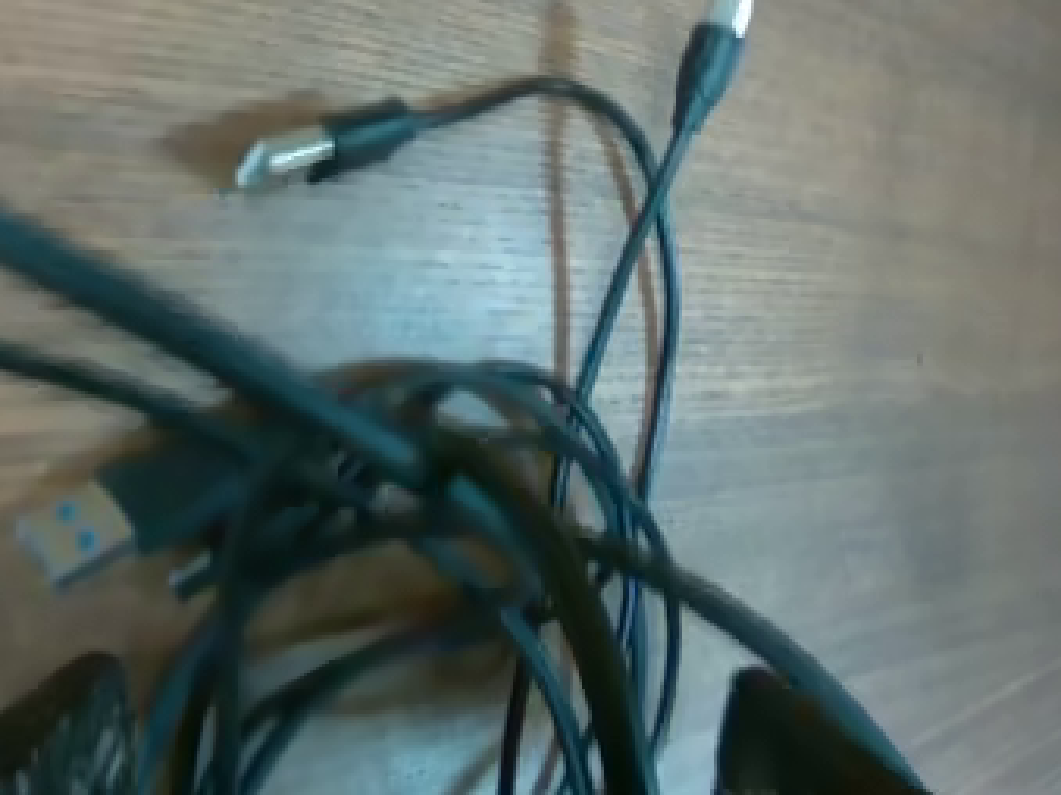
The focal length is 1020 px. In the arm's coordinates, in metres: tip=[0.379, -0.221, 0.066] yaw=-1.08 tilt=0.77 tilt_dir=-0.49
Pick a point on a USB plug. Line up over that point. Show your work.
USB plug: at (76, 533)
Going straight down, the gripper lands at: (112, 546)
Error right in the picture ≈ -0.005 m
Error up in the picture ≈ 0.003 m
Picture right, in the arm's axes = (cos(yaw), sin(yaw)) = (cos(-1.08), sin(-1.08)) = (0.471, -0.882)
Picture up, in the arm's axes = (-sin(yaw), cos(yaw)) = (0.882, 0.471)
Move = error right × picture right + error up × picture up = -0.005 × (0.471, -0.882) + 0.003 × (0.882, 0.471) = (0.000, 0.006) m
Target = tip + move = (0.379, -0.221) + (0.000, 0.006) = (0.379, -0.215) m
Length of the move = √(0.000² + 0.006²) = 0.006 m
Lined up to begin with (within 0.02 m)? 0.006 < 0.02, so yes
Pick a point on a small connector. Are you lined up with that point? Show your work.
Small connector: at (721, 20)
Going straight down, the gripper lands at: (112, 546)
Error right in the picture ≈ 0.147 m
Error up in the picture ≈ 0.105 m
Picture right, in the arm's axes = (cos(yaw), sin(yaw)) = (cos(-1.08), sin(-1.08)) = (0.471, -0.882)
Picture up, in the arm's axes = (-sin(yaw), cos(yaw)) = (0.882, 0.471)
Move = error right × picture right + error up × picture up = 0.147 × (0.471, -0.882) + 0.105 × (0.882, 0.471) = (0.162, -0.080) m
Target = tip + move = (0.379, -0.221) + (0.162, -0.080) = (0.541, -0.301) m
Length of the move = √(0.162² + (-0.080)²) = 0.181 m
Lined up (within 0.02 m)? 0.181 ≥ 0.02, so no
